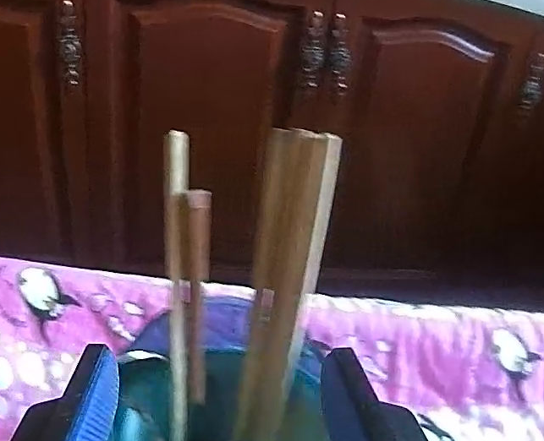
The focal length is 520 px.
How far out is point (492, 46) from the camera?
33.77 inches

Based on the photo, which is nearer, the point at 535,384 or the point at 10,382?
the point at 10,382

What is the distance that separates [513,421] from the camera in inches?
14.89

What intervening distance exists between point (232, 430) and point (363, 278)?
905 mm

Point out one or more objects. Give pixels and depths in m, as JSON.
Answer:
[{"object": "cloth-covered table", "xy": [521, 395], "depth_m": 0.386}]

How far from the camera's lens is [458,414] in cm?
37.9

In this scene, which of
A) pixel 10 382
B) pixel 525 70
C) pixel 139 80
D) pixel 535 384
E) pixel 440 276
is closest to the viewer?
pixel 10 382

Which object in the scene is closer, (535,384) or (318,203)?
(318,203)

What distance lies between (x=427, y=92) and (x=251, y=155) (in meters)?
0.343

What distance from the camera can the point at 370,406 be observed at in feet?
0.318

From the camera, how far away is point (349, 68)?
859 mm

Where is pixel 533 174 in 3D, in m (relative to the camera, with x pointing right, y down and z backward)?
(0.570, -0.102, -1.031)

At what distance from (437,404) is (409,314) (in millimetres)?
76

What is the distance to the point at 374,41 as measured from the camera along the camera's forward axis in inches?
32.82

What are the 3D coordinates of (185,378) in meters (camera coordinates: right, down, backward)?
(-0.044, 0.082, -0.259)

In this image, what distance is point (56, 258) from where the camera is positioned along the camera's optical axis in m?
1.016

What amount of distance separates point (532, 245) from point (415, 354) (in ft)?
3.032

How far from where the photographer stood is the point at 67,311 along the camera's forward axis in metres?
0.366
